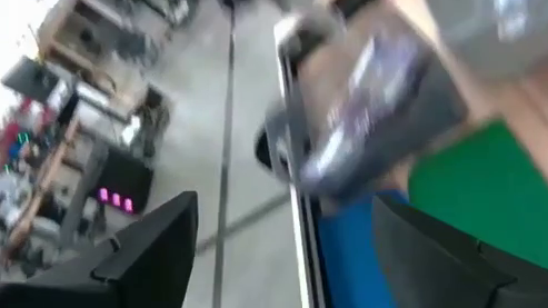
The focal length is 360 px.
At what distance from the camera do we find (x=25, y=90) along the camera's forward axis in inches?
133.61

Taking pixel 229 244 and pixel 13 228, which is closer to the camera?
pixel 229 244

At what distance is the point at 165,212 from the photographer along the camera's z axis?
8.6 cm

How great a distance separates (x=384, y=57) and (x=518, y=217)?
7.97 inches

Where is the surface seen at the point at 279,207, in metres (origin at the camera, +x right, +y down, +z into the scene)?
(0.027, 0.276, 1.875)

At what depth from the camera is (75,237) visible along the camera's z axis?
306.9cm

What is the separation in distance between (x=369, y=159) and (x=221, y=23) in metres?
4.158

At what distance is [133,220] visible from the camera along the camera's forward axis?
11.424ft

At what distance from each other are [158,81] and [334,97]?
4930 mm

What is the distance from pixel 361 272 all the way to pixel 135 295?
0.318 metres

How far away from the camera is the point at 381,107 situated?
38.5cm

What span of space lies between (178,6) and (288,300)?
4.857 metres

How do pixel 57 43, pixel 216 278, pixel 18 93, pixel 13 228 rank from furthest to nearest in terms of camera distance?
1. pixel 57 43
2. pixel 18 93
3. pixel 13 228
4. pixel 216 278

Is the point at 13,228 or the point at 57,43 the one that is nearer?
the point at 13,228

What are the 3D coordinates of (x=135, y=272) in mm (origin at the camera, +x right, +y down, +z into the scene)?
(-24, 21, 61)

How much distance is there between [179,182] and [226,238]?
1.062m

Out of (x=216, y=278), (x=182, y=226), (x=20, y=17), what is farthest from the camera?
(x=20, y=17)

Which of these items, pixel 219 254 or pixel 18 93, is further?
pixel 18 93

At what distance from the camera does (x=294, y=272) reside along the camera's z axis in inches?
61.95

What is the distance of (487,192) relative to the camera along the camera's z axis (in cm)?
29.9

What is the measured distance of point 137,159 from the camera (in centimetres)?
352.3

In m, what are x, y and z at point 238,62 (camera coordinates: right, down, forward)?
(-0.331, -0.843, 3.305)

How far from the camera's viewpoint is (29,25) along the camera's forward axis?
3.704 meters
